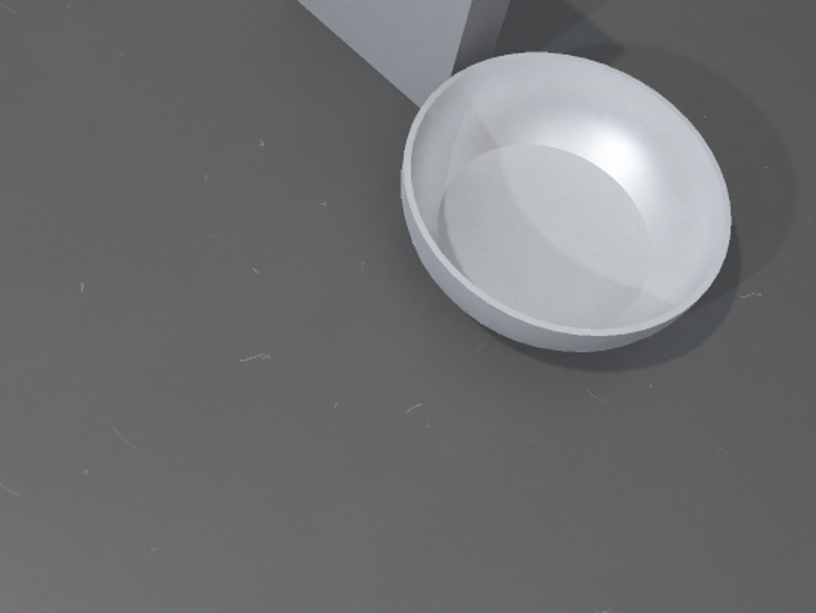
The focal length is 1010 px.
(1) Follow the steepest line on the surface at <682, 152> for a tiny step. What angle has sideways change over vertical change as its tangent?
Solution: 9 degrees
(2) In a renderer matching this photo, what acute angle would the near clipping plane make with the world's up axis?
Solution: 62 degrees
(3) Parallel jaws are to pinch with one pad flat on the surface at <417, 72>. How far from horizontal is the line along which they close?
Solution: 0 degrees
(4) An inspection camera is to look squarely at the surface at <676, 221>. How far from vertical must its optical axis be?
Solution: 55 degrees
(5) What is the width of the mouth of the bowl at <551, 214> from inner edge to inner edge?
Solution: 13.2 centimetres
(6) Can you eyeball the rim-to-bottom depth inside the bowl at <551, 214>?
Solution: 4.1 centimetres
